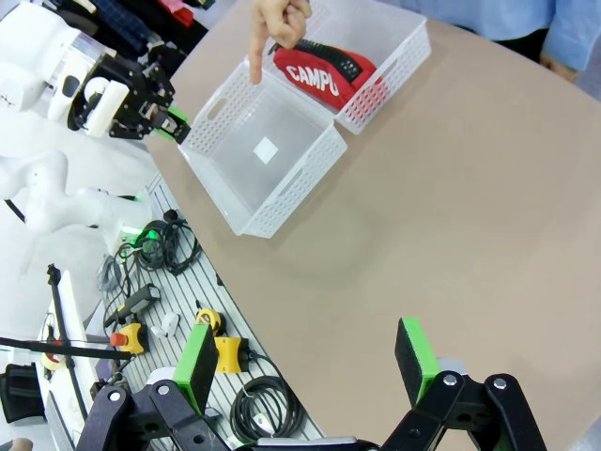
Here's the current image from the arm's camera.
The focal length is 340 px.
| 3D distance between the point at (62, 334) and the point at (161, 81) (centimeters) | 102 |
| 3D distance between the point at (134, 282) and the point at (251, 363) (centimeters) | 51 |
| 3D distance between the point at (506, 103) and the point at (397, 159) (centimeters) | 18 |
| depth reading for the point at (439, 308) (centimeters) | 38 |
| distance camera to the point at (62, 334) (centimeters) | 98 |
